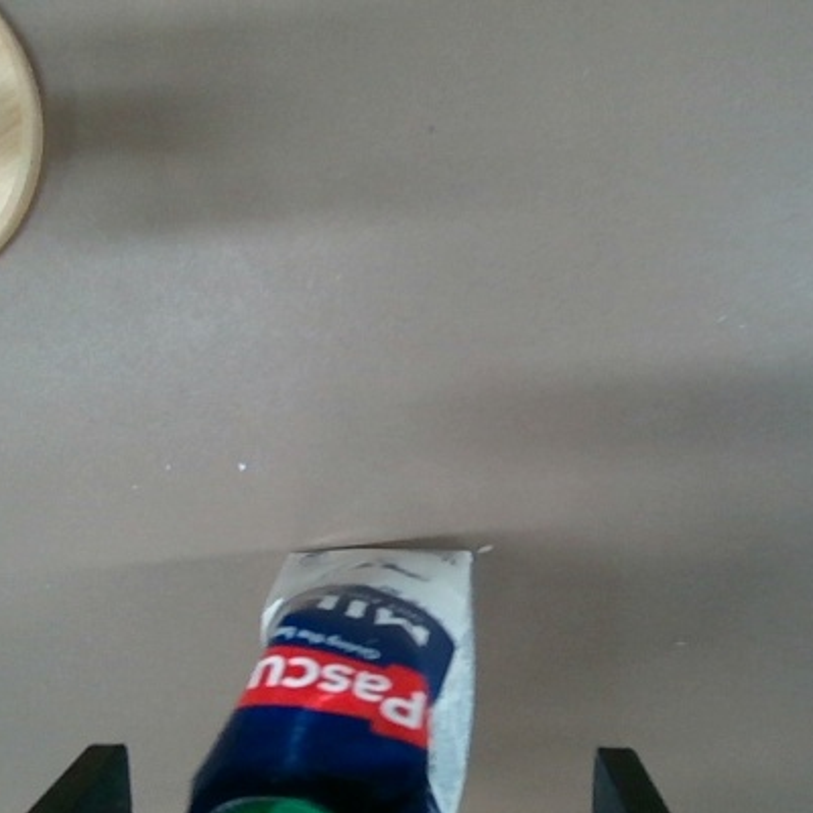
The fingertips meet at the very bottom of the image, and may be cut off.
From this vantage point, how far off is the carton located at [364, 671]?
approx. 168 millimeters
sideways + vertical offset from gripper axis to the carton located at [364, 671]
0 millimeters to the right / 24 millimeters up
